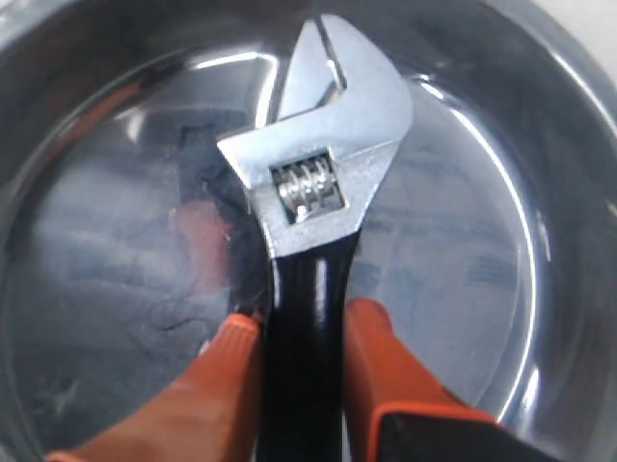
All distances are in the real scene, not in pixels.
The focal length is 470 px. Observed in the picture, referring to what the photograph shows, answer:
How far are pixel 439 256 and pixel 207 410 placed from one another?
122 millimetres

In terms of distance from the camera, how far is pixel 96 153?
0.490ft

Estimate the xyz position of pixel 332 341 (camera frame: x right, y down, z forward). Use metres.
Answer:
(0.006, 0.030, 0.111)

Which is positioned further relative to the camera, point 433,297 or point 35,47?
point 433,297

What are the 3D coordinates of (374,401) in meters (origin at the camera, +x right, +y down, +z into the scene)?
(0.011, 0.032, 0.081)

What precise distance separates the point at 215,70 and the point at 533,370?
156 millimetres

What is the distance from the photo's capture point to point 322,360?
11.1 centimetres

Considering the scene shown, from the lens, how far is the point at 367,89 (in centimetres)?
11.5

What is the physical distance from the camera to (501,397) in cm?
18.3

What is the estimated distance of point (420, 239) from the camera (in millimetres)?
172

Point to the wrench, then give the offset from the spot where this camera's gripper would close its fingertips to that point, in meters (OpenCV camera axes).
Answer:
[328, 135], offset (0.005, -0.050, -0.010)

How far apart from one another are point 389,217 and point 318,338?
7.0 centimetres

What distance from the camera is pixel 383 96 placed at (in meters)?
0.12

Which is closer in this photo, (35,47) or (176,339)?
(35,47)

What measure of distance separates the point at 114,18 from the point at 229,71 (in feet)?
0.13

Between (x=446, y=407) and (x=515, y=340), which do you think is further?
(x=515, y=340)

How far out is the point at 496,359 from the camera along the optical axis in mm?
184

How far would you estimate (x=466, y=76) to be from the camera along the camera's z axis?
0.15 meters
